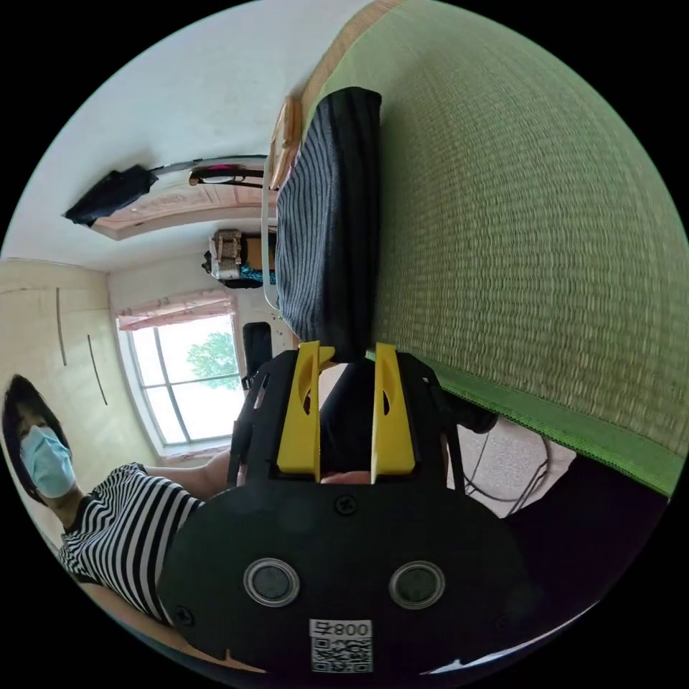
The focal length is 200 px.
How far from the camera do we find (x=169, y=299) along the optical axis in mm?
3196

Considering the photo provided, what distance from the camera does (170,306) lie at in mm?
3219

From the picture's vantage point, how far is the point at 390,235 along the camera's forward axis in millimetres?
267

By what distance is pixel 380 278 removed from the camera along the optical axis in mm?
298

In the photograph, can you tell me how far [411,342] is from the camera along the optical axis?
0.245m

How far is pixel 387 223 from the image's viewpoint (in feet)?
0.877

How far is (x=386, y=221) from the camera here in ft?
0.881
